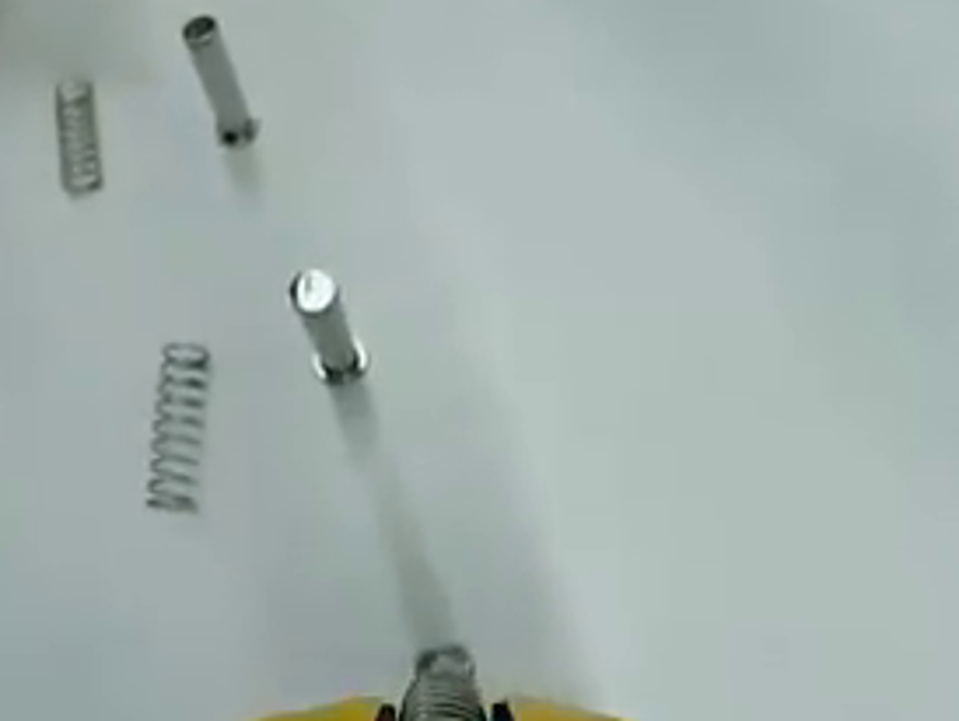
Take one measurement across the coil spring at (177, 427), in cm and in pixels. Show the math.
Actual size: about 5.4 cm
Edges: (170, 508), (186, 344)
Apparent size = sqrt((186 - 170)^2 + (508 - 344)^2) = 165 px
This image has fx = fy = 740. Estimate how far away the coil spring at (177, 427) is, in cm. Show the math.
Distance = focal length * actual size / apparent size = 740 * 5.4 / 165 = 24.2 cm
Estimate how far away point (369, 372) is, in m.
0.233
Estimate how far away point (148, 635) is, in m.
0.209
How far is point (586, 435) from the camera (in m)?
0.226
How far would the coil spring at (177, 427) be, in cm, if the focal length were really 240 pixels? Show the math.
Distance = focal length * actual size / apparent size = 240 * 5.4 / 165 = 7.9 cm
